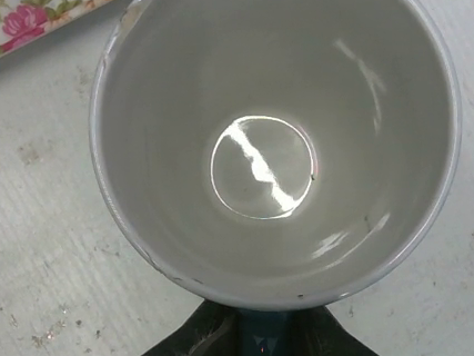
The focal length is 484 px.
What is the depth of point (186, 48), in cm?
11.9
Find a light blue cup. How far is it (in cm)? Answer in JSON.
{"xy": [272, 142], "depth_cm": 15.4}
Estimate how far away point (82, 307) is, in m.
0.204
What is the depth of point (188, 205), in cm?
13.5
